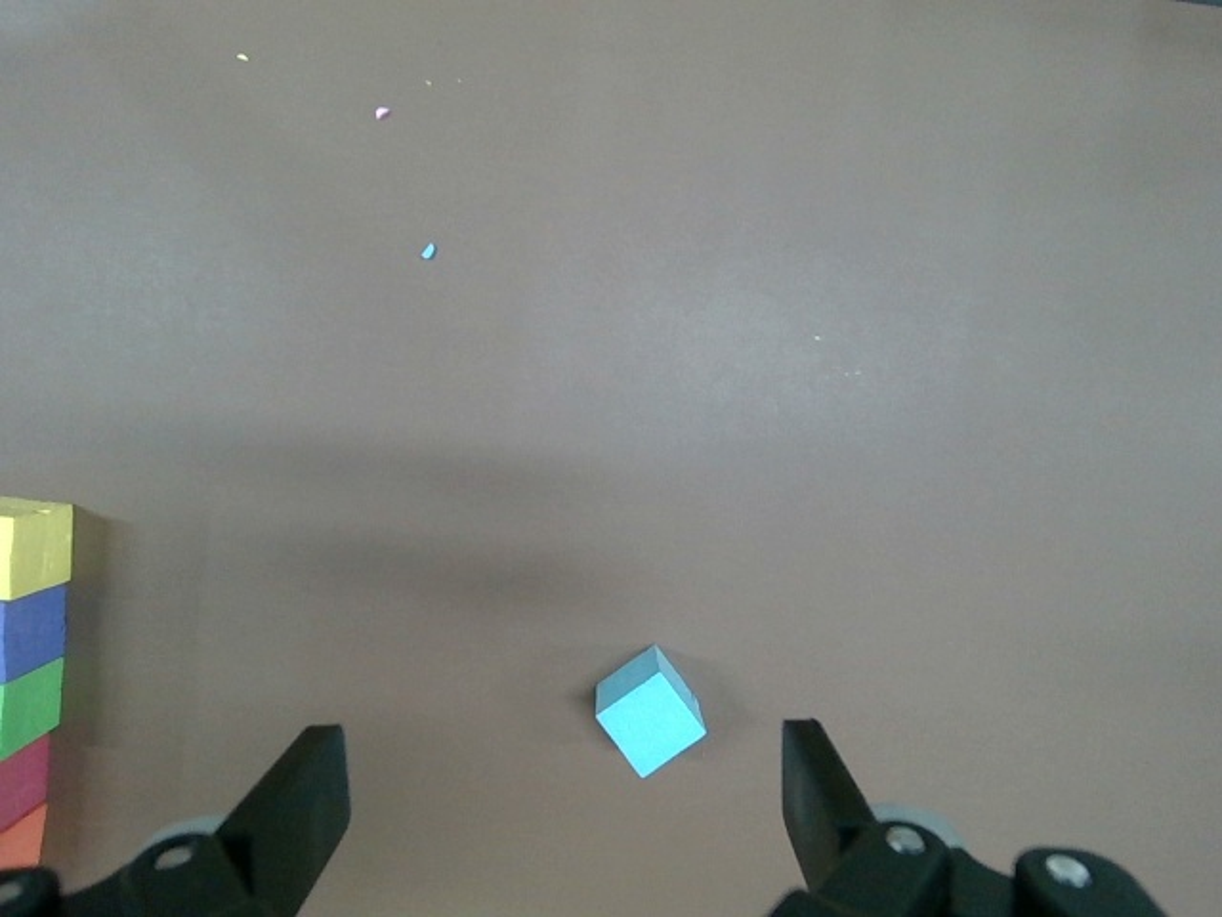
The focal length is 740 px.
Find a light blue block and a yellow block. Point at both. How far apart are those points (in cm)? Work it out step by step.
Light blue block: at (646, 707), depth: about 53.0 cm
Yellow block: at (35, 530), depth: about 55.0 cm
Offset across the image: about 47.5 cm
Depth offset = 55.0 - 53.0 = 2.0 cm
Straight-line distance = sqrt(offset across the image^2 + depth offset^2) = sqrt(47.5^2 + 2.0^2) = 47.5 cm
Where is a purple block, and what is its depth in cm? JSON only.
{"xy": [35, 619], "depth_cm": 56.0}
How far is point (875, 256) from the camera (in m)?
0.560
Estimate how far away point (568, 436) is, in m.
0.575
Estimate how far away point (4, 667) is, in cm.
53.7
